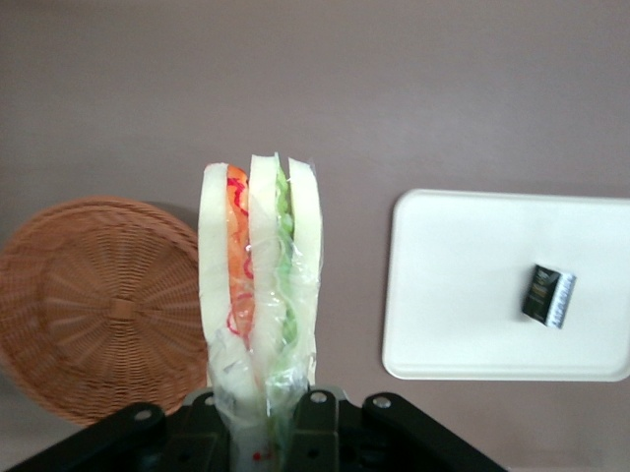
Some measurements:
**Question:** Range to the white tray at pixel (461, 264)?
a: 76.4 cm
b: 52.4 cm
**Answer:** b

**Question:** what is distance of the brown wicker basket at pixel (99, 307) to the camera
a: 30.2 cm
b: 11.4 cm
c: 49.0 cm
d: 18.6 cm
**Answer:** c

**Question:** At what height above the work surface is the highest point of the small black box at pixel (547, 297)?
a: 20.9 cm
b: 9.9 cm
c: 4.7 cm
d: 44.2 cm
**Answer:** c

